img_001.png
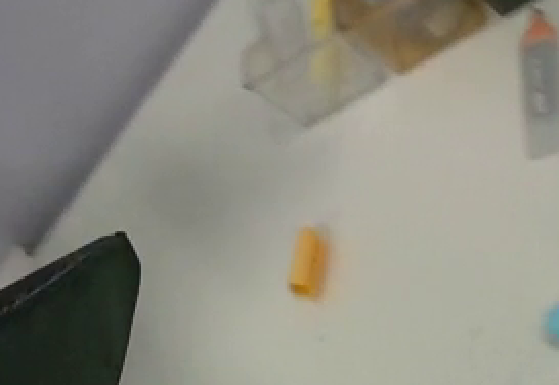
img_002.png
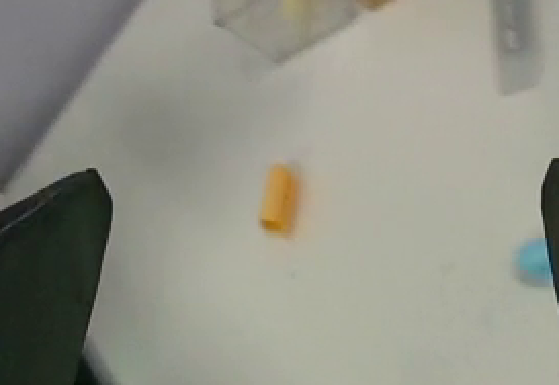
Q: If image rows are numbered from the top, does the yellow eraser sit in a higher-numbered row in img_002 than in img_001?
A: no
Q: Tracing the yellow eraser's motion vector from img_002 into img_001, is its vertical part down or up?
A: down
